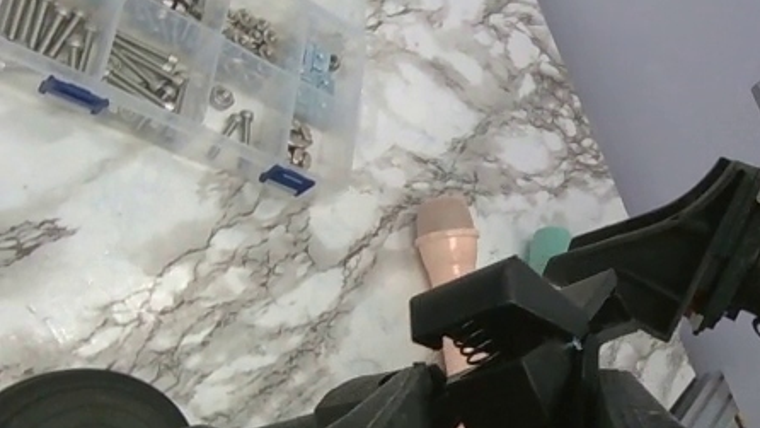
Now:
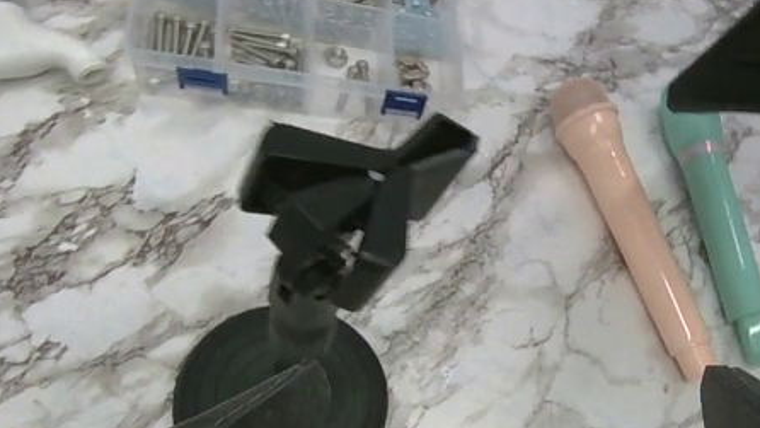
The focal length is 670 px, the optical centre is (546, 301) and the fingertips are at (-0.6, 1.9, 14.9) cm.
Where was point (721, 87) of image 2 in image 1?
[594, 279]
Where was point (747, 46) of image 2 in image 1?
[625, 261]
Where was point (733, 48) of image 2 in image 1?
[614, 258]
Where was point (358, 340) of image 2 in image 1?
[179, 419]
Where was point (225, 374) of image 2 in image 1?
out of view
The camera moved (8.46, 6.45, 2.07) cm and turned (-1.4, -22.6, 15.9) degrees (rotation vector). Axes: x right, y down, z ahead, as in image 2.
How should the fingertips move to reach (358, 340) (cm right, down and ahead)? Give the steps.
Match in image 1: (179, 419)
Lens distortion: small
Without the rotation = (179, 419) rotated by (1.4, 22.6, -15.9) degrees = (509, 441)
Parallax in x = 509 - 358 = 151 px
Pixels from centre = 509 - 546 = -37 px
Depth = (focal length * move right - pixels from centre * move ahead) / parallax = (670 * 8.46 - (-37) * 2.07) / 151 = (5668.2 - (-76.59)) / 151 = 5744.79 / 151 = 38.0 cm
Right of the camera = (x - centre x) * depth / focal length = (358 - 546) * 38.0 / 670 = -10.7 cm
Down from the camera = (y - centre y) * depth / focal length = (340 - 301) * 38.0 / 670 = 2.2 cm
Offset = (right, down, depth) - fingertips = (-10.7, 2.2, 38.0) - (-0.6, 1.9, 14.9) = (-10.1, 0.3, 23.1) cm
Is that point where the fingertips would close? no
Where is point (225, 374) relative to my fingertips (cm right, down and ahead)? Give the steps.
Match in image 1: out of view, so can't triangulate
Depth by eye ~ 34.7 cm
Right of the camera ~ -16.8 cm
Down from the camera ~ 3.8 cm
Offset = (right, down, depth) - fingertips = (-16.8, 3.8, 34.7) - (-0.6, 1.9, 14.9) = (-16.2, 1.9, 19.8) cm
Is that point where the fingertips would close? no
